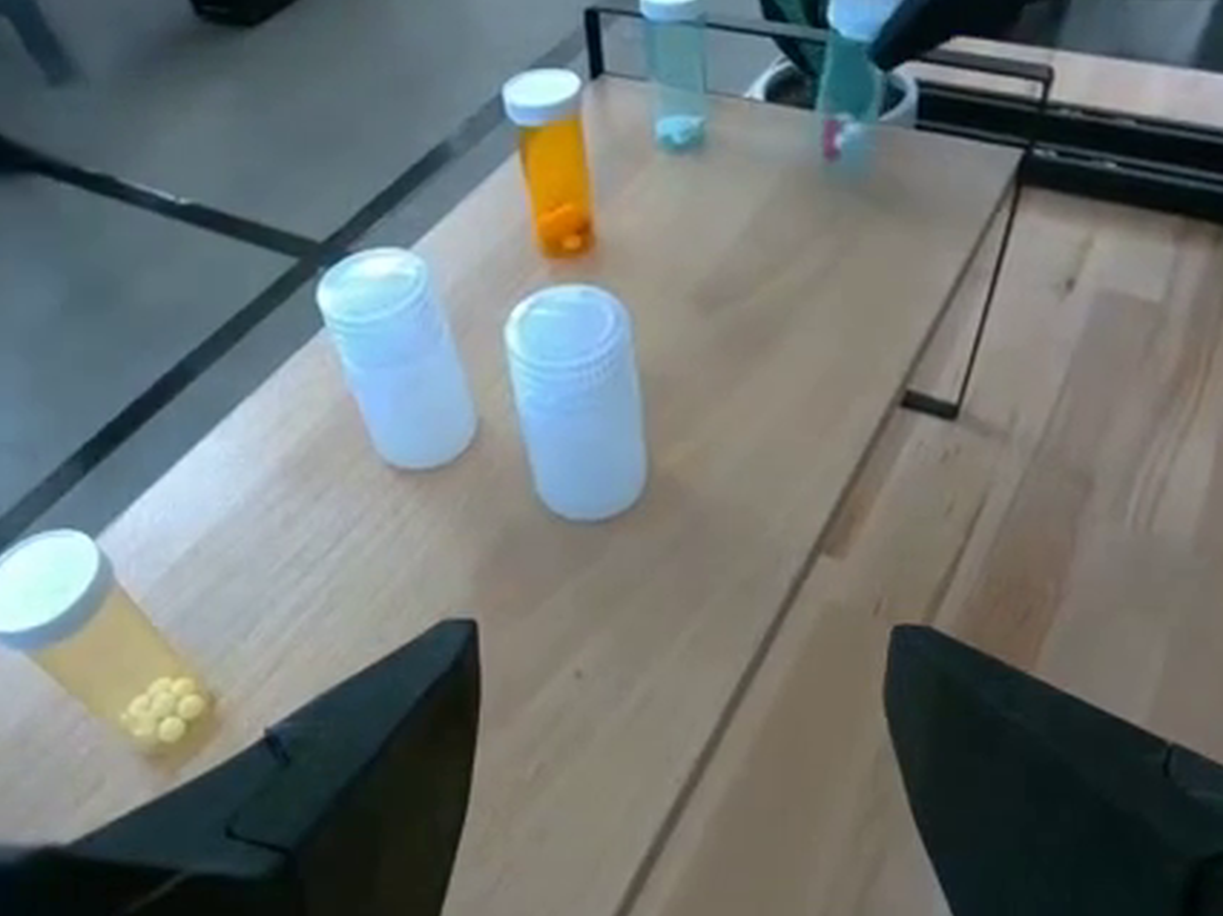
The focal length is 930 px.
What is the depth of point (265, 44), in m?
2.90
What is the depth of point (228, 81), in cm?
276.1
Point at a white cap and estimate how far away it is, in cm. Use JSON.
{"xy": [47, 584], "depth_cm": 19.5}
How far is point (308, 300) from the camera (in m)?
2.04
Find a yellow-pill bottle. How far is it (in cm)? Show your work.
Pixel: (538, 93)
Edge pixels: (540, 69), (557, 255)
Span in pixels = sqrt((557 - 540)^2 + (255 - 69)^2) = 187 px
Actual span ≈ 6.4 cm
Depth = focal length * actual span / span in pixels = 930 * 6.4 / 187 = 31.8 cm
